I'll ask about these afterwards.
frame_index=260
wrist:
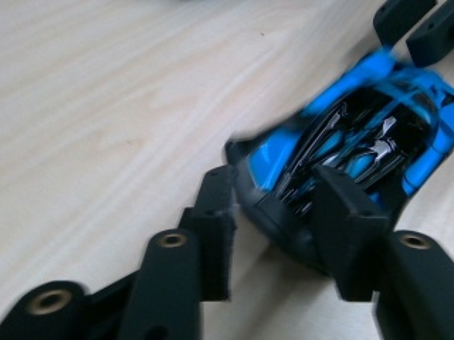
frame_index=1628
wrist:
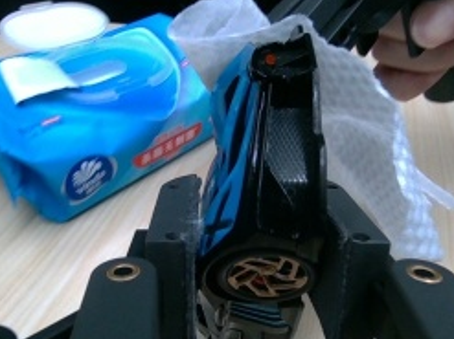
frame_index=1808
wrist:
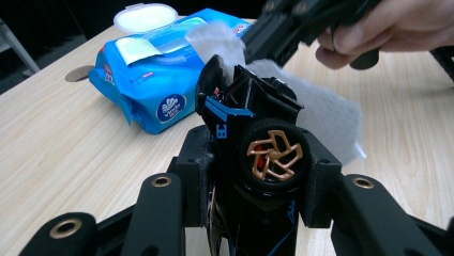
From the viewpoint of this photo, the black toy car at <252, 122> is 0.080 metres away.
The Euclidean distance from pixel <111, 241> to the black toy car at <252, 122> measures 0.055 metres.
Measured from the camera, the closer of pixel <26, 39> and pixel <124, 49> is pixel <124, 49>.
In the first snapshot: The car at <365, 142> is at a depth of 0.111 metres.
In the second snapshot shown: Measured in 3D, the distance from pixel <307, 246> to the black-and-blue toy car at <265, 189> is 0.014 metres.
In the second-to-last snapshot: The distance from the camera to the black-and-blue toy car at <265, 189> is 0.081 metres.
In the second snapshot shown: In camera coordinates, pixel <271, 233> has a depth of 0.078 metres.
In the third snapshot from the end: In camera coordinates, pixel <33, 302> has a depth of 0.057 metres.
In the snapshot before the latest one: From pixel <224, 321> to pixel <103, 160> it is 0.175 metres.
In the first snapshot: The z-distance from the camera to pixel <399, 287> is 0.058 metres.
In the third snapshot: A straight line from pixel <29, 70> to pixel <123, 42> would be 1.981 metres long.
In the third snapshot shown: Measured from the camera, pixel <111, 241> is 0.063 metres away.
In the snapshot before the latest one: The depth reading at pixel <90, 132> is 0.241 metres.
